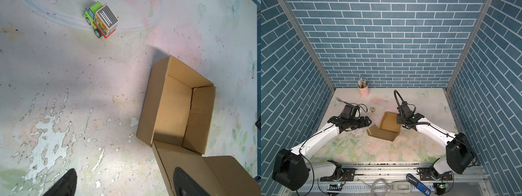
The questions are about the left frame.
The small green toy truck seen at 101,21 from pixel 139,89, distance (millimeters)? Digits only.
132

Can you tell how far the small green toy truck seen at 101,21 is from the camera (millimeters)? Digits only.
181

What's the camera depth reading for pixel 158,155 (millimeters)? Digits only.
184

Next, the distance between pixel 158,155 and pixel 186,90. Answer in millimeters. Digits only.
198

